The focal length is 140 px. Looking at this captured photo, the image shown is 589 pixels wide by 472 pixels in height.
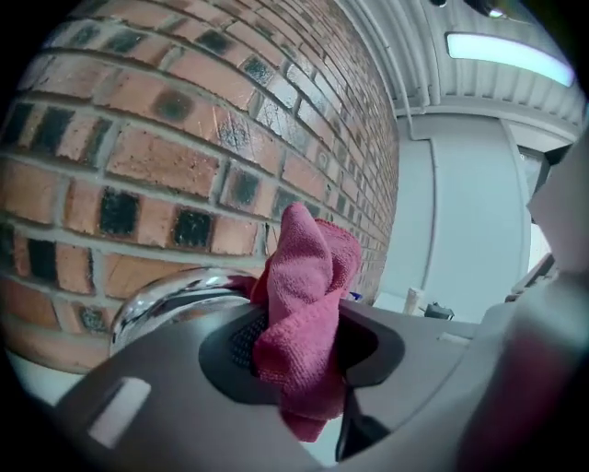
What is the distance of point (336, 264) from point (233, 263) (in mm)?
133

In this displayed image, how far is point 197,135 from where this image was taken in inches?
4.33

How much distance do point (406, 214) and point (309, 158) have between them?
1281mm

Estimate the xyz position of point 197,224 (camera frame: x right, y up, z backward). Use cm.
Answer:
(-10.6, 1.0, -13.2)

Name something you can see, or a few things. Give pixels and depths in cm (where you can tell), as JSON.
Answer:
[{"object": "pink cloth", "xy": [303, 286], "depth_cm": 8.4}, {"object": "chrome faucet", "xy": [175, 289]}]

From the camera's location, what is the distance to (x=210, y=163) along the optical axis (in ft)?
0.419

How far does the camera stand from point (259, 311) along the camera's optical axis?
0.277 feet

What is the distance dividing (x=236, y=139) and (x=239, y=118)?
1.18 inches

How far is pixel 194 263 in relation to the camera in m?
0.137

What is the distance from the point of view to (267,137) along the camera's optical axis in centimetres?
16.9

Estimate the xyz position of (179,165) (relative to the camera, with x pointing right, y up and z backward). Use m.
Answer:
(-0.116, 0.068, -0.106)

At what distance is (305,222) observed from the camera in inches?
4.02

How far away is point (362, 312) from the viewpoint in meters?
0.074

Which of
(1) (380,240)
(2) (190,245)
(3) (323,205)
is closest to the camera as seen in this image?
(2) (190,245)

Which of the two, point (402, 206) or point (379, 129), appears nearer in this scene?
point (379, 129)

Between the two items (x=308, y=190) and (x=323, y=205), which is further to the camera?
(x=323, y=205)

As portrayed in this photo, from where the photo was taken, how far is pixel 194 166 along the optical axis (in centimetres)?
11.7

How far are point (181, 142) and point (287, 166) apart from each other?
145 mm
